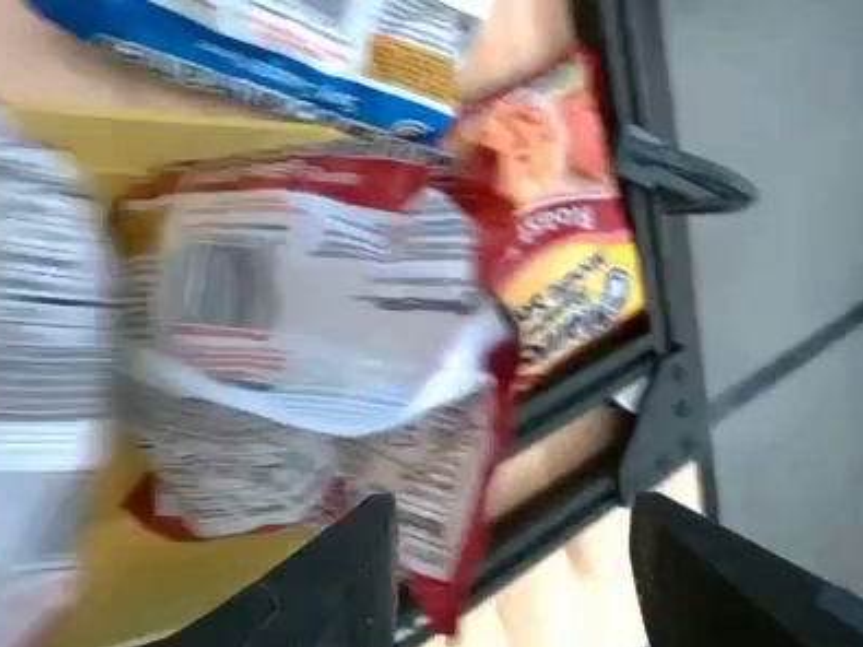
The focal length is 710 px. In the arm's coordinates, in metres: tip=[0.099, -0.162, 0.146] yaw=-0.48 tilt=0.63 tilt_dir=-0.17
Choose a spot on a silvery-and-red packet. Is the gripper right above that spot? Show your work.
Silvery-and-red packet: pixel (309, 348)
Going straight down, the gripper lands at: (369, 450)
Gap right in the picture ≈ -0.007 m
Gap up in the picture ≈ 0.021 m
Picture right, in the arm's axes = (cos(yaw), sin(yaw)) = (cos(-0.48), sin(-0.48)) = (0.887, -0.462)
Picture up, in the arm's axes = (-sin(yaw), cos(yaw)) = (0.462, 0.887)
Move = gap right × picture right + gap up × picture up = -0.007 × (0.887, -0.462) + 0.021 × (0.462, 0.887) = (0.003, 0.022) m
Target = tip + move = (0.099, -0.162) + (0.003, 0.022) = (0.102, -0.140) m
Length of the move = √(0.003² + 0.022²) = 0.022 m
Lined up (within 0.02 m)? 0.022 ≥ 0.02, so no
